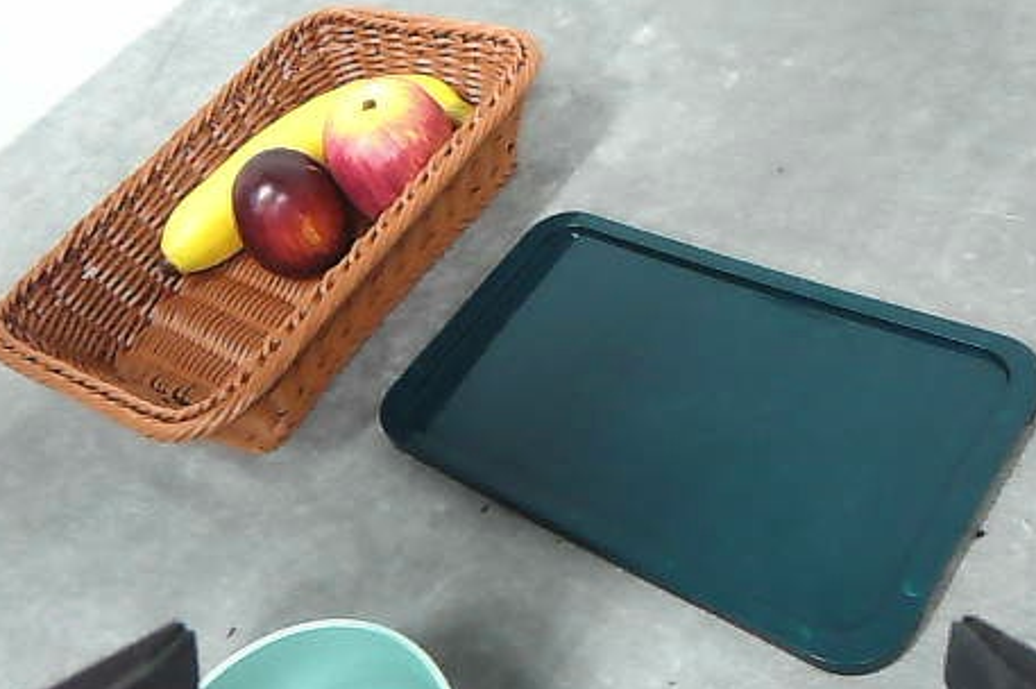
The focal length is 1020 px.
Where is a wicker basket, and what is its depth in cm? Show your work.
Pixel: (116, 341)
Endpoints: (103, 409), (486, 26)
Apparent size = sqrt((486 - 103)**2 + (409 - 26)**2) = 542 px
Actual size ~ 28.8 cm
Depth = focal length * actual size / apparent size = 1020 * 28.8 / 542 = 54.2 cm
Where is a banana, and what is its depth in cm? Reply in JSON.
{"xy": [198, 239], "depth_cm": 56.2}
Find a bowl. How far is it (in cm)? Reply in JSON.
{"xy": [313, 672], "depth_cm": 37.8}
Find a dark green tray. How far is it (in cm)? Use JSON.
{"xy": [783, 445], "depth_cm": 42.6}
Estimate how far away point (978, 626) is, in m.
0.12
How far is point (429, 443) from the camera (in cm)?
47.7
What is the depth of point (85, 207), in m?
0.69
